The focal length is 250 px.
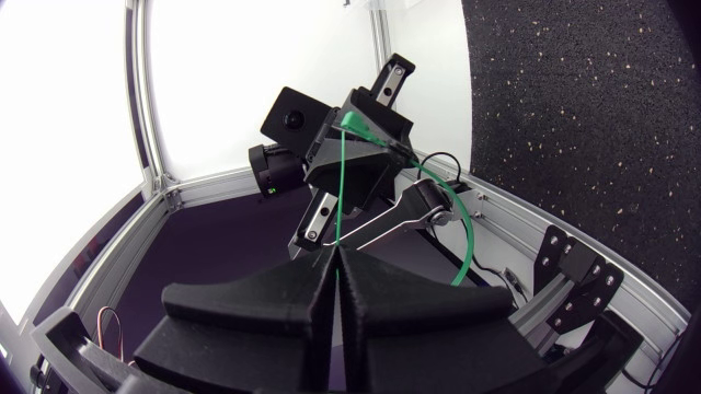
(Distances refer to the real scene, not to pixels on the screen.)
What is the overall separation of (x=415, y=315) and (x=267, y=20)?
77.8 centimetres

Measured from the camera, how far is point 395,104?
0.74 meters

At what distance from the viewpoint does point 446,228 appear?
24.39 inches

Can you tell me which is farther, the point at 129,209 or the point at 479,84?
the point at 129,209

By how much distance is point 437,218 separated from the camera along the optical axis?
42.7 cm

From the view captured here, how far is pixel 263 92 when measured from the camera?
66.2cm

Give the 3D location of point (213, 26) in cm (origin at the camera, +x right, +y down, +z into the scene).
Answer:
(-36.9, -46.0, 54.7)

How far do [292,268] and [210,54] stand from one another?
2.424 ft

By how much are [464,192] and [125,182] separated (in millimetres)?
799

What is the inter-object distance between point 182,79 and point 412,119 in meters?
0.69

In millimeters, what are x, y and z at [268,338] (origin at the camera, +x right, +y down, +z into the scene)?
(-13, 28, 38)

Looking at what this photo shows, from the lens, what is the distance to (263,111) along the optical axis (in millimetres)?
680

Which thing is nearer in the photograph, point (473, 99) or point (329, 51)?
point (473, 99)

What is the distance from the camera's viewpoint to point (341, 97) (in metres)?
0.73

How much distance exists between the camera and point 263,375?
0.03 metres

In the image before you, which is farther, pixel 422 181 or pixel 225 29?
pixel 225 29

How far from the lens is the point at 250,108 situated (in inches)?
26.27

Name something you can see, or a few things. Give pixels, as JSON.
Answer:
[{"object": "cable tie", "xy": [342, 187]}]
